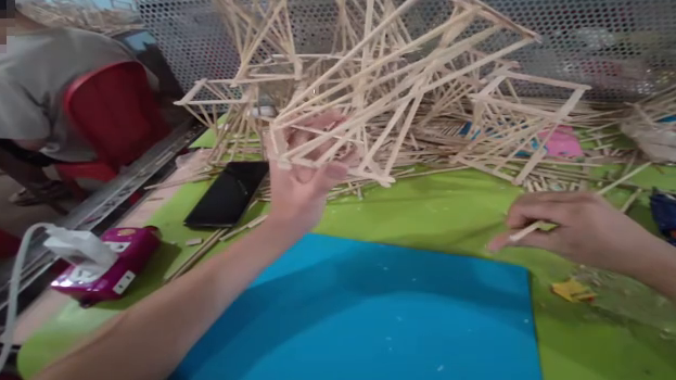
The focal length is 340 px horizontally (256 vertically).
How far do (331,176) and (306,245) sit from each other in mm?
178

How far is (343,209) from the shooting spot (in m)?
0.449

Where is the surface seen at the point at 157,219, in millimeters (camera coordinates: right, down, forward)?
(-243, 51, 472)

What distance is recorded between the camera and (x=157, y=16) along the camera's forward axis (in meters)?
0.585

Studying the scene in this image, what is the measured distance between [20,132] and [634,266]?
1.498 metres

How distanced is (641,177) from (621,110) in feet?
0.779

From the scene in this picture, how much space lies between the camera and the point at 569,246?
0.905 feet

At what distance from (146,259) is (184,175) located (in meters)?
0.206

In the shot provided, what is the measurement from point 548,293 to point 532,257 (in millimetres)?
52

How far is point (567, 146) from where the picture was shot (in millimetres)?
520

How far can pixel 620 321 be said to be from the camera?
0.300m

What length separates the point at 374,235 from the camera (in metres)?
0.407

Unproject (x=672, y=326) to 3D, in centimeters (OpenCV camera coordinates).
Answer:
(28.5, 15.4, 29.3)

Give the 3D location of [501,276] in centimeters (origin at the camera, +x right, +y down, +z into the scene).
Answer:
(16.5, 11.4, 34.6)

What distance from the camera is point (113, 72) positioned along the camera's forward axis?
3.968ft

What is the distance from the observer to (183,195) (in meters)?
0.513

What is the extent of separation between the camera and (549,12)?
587 millimetres
